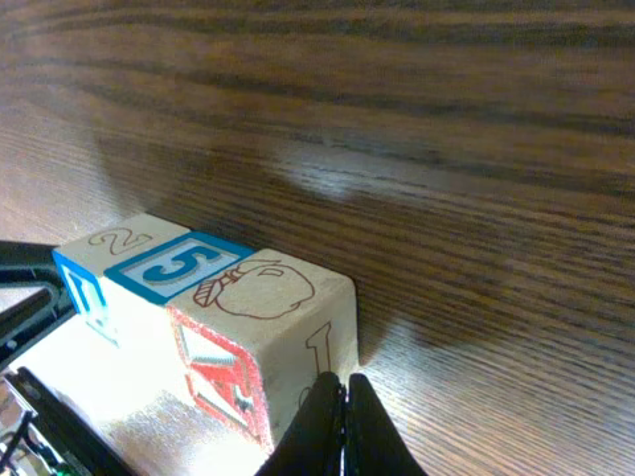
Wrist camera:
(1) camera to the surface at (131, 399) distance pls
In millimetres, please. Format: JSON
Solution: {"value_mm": 269}
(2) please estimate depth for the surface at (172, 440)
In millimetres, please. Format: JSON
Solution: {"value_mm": 247}
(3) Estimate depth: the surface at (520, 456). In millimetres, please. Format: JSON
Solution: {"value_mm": 87}
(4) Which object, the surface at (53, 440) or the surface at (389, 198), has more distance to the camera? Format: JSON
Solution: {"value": "surface at (53, 440)"}
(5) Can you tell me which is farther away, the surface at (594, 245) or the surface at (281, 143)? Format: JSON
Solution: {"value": "surface at (281, 143)"}
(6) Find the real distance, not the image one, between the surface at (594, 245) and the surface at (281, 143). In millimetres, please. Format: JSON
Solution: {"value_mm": 64}
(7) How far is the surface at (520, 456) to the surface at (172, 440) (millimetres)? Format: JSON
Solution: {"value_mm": 214}
